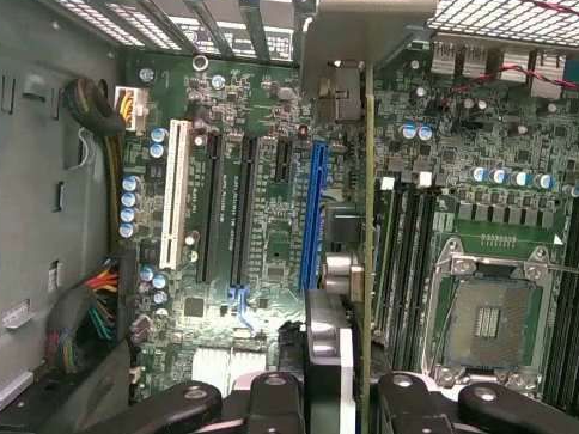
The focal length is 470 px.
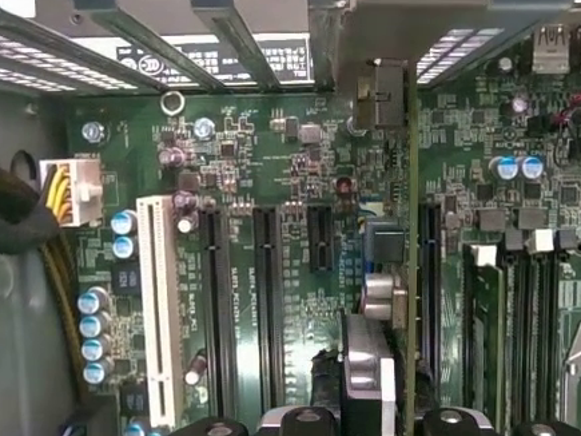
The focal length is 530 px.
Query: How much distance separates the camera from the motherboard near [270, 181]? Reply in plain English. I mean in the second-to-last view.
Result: Maybe 281 millimetres.
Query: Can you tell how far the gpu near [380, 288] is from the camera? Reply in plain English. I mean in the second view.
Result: The gpu near [380, 288] sits about 137 millimetres away.
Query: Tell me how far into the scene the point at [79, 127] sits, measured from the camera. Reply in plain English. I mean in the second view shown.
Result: It's roughly 205 millimetres from the lens.
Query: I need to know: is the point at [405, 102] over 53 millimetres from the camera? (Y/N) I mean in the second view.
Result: Y
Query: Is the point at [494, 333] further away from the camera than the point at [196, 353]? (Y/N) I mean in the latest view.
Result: N
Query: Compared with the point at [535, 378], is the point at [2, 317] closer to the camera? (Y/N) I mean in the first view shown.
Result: Y
